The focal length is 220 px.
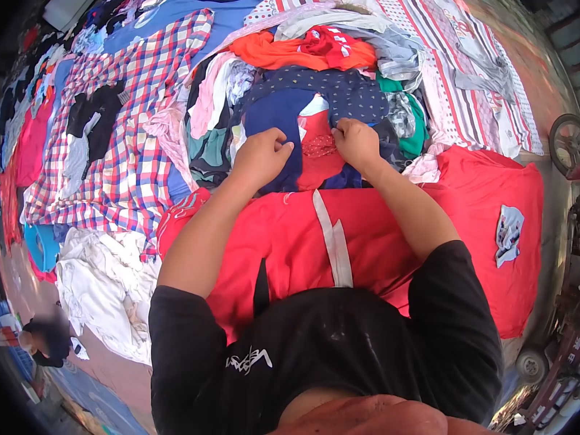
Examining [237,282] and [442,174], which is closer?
[237,282]

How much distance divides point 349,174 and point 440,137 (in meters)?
0.483

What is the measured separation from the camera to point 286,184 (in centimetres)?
62.7

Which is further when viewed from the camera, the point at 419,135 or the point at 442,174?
the point at 442,174

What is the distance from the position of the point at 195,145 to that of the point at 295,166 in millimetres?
420

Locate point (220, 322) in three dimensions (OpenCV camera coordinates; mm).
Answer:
(-144, 216, 407)

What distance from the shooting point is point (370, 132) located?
0.405 metres

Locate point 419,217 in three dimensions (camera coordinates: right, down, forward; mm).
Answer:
(225, 2, 343)

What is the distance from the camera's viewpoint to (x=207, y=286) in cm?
34.3

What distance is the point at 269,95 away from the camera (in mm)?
591

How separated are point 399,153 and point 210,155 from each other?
26.18 inches

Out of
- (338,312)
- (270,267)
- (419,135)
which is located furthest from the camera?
(419,135)

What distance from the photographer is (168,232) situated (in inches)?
14.73

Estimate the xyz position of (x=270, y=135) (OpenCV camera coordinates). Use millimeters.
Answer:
(-35, -142, 370)

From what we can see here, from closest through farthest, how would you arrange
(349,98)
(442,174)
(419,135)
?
(349,98) < (419,135) < (442,174)

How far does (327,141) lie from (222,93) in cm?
46.9

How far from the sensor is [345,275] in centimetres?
46.4

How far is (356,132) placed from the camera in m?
0.405

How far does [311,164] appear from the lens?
604 millimetres

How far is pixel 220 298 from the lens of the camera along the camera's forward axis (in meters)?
0.398

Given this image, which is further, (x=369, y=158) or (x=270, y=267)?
(x=270, y=267)

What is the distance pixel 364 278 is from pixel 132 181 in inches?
39.42

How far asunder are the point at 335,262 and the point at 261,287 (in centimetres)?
17.9
